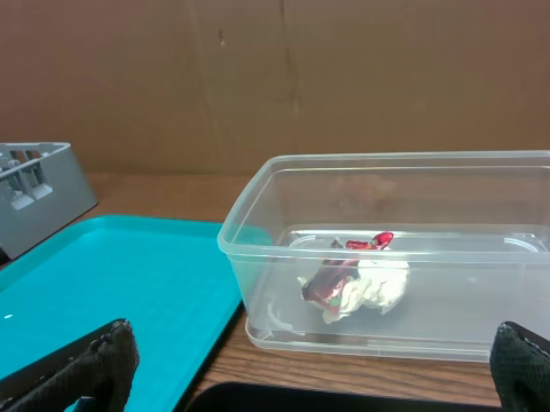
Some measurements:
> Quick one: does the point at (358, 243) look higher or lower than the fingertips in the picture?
higher
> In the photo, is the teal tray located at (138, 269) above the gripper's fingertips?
yes
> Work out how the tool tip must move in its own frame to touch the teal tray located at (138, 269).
left 20.6 cm, down 17.9 cm and forward 29.1 cm
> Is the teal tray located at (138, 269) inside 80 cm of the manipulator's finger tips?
yes
